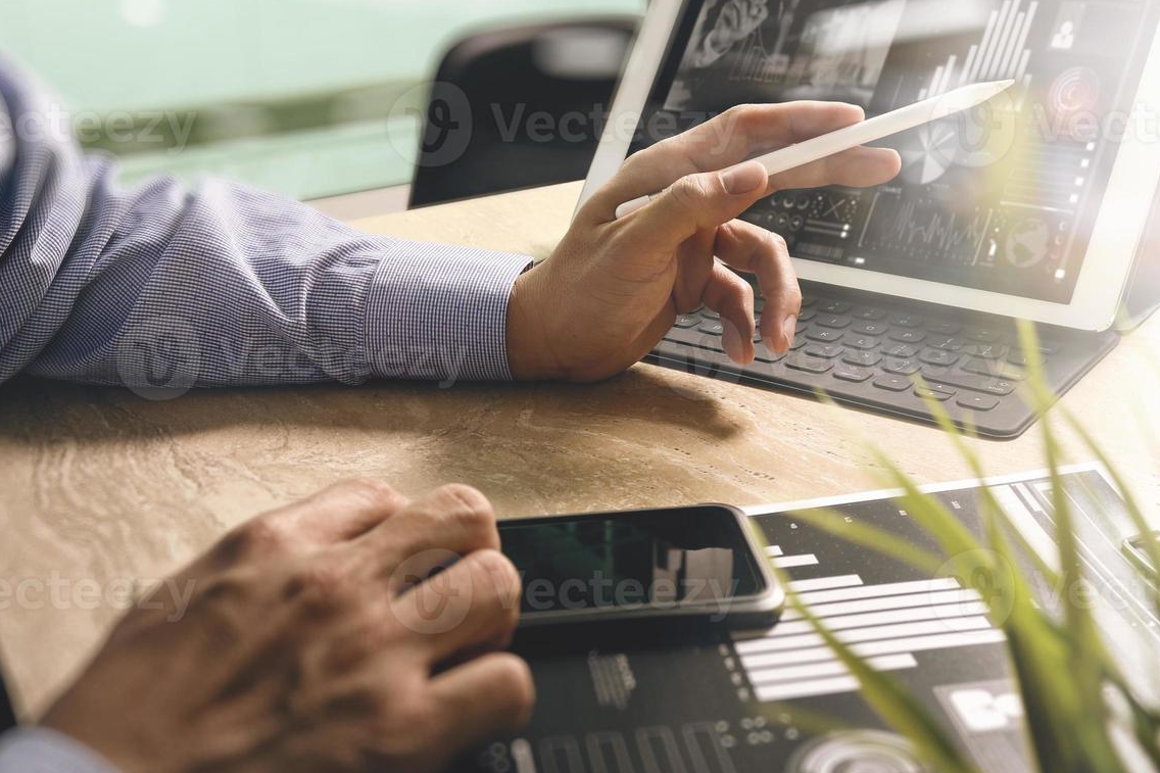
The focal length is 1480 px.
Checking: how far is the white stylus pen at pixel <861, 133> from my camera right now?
62.4cm.
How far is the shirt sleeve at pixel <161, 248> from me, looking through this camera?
68.8cm.
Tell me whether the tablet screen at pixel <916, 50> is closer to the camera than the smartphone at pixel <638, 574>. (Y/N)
N.
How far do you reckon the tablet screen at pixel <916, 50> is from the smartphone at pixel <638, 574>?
34.8cm.
